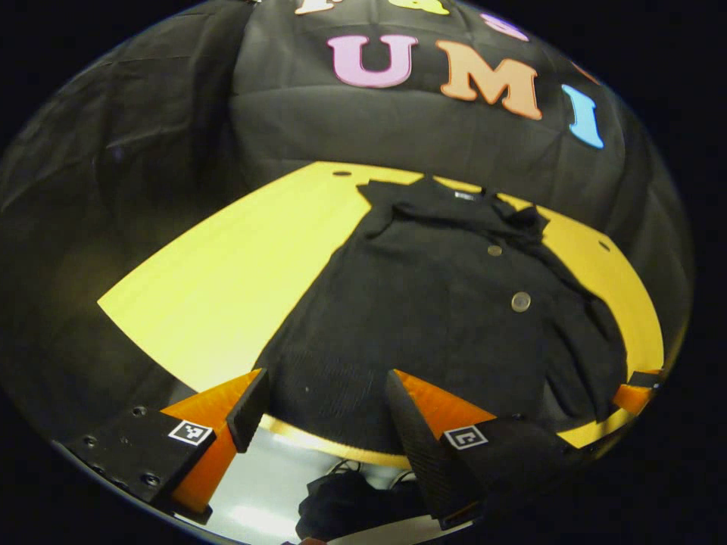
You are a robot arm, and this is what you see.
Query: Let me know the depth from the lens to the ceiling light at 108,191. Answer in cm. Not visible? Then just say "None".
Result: None
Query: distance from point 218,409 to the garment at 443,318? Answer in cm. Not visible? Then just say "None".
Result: Roughly 19.8 cm in a straight line.
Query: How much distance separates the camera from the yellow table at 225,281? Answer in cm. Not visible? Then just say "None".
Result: Its depth is about 24.2 cm.
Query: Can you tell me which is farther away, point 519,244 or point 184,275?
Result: My answer is point 519,244.
